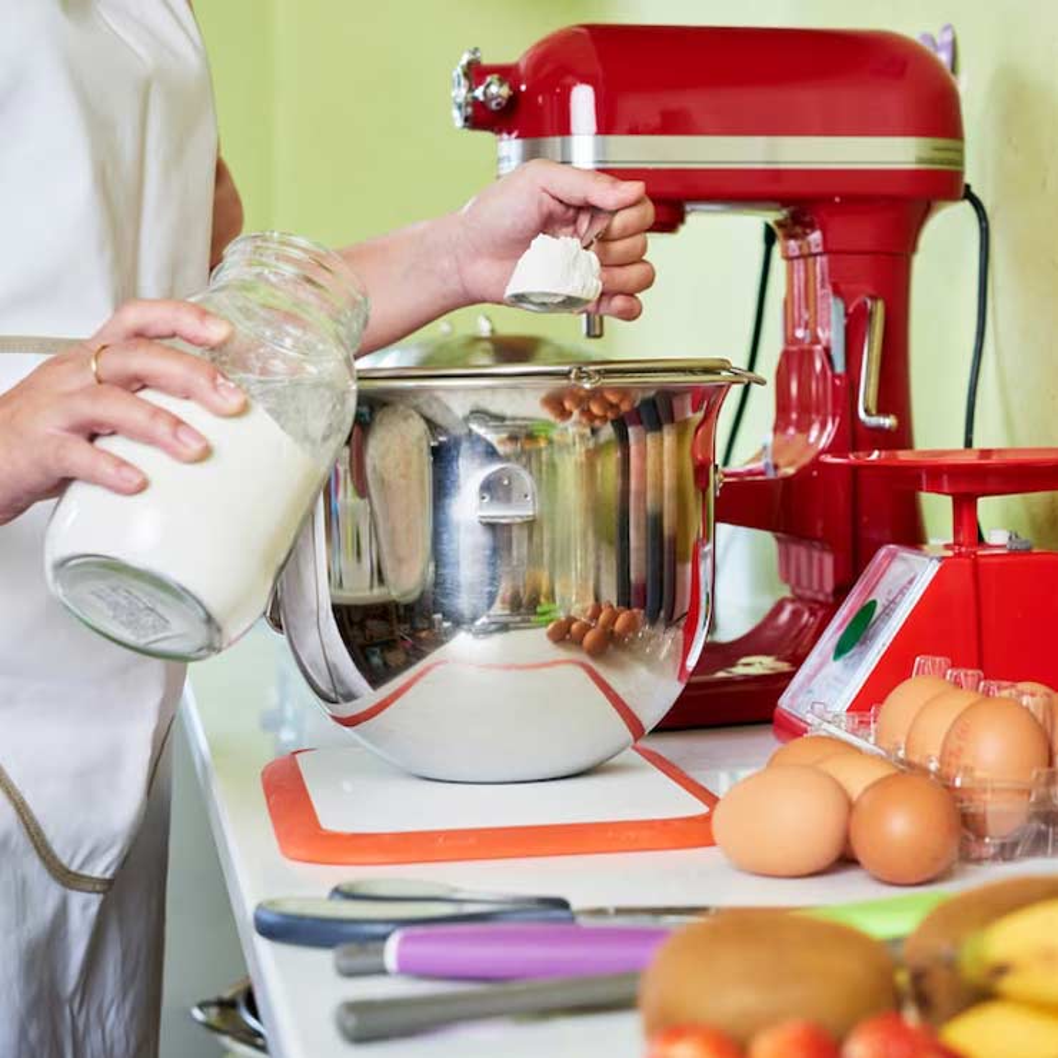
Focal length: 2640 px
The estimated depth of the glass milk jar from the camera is 1.2 m.
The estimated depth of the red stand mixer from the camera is 1.7 m.
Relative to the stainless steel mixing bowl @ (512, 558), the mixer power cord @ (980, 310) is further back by 0.5 m.
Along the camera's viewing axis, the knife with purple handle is 1.1 m out.
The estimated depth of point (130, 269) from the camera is 1.5 m.
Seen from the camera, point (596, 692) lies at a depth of 1.4 m.
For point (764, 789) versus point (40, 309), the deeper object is point (40, 309).
